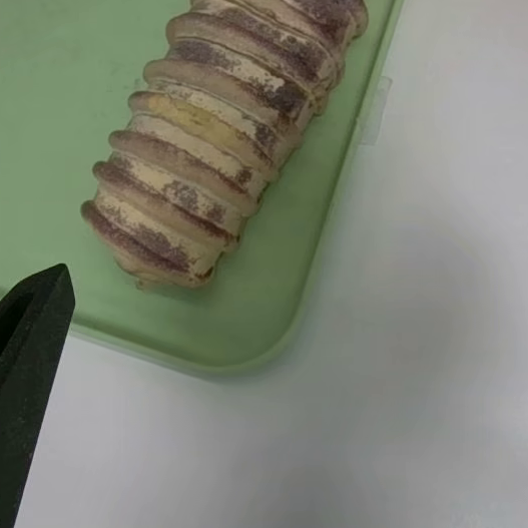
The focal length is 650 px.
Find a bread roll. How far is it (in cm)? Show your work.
Pixel: (227, 119)
Endpoints: (152, 60), (296, 149)
Apparent size = √((296 - 152)² + (149 - 60)²) = 169 px
Real size ≈ 6.4 cm
Depth = focal length · real size / apparent size = 650 · 6.4 / 169 = 24.6 cm
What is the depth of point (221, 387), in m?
0.263
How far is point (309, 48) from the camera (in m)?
0.244
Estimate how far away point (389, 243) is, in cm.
25.9
